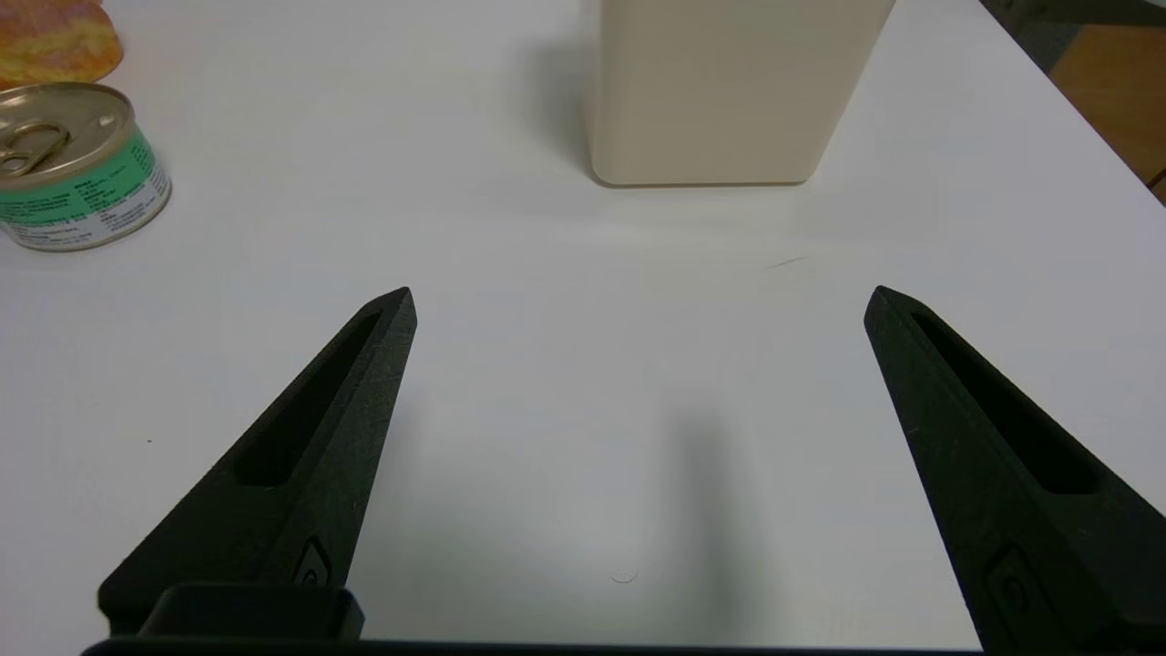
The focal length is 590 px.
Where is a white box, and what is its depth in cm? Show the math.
Position in the image: (730, 91)
Edge pixels: (591, 93), (852, 93)
Apparent span = 852 - 591 = 261 px
Physical span ≈ 10.8 cm
Distance = focal length × physical span / apparent span = 590 × 10.8 / 261 = 24.4 cm
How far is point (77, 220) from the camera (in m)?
0.225
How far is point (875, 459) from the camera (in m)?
0.199
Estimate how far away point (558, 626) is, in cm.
16.3
